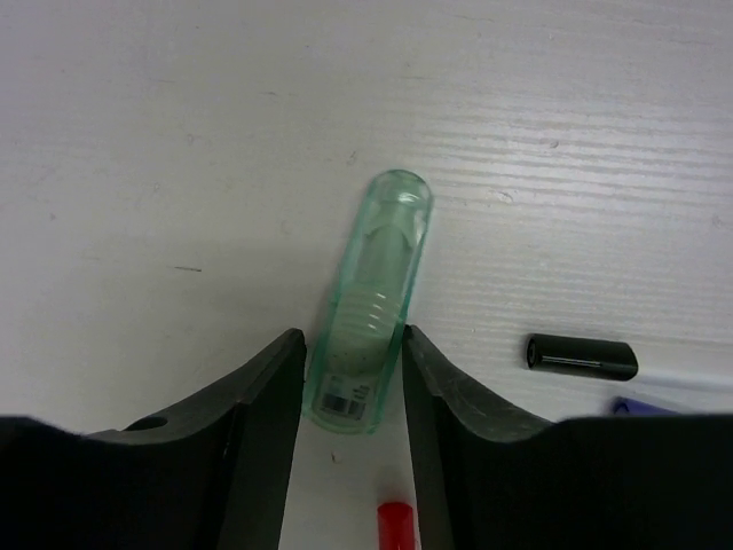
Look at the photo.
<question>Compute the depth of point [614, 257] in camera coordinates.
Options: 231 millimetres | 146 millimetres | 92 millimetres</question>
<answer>146 millimetres</answer>
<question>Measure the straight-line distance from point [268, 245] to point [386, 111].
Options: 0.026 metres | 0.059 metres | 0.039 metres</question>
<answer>0.059 metres</answer>
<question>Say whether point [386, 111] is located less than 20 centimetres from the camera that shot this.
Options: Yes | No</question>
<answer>Yes</answer>
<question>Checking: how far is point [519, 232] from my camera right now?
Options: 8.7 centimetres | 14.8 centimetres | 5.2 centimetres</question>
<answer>14.8 centimetres</answer>
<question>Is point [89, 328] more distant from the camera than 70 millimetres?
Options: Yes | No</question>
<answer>Yes</answer>
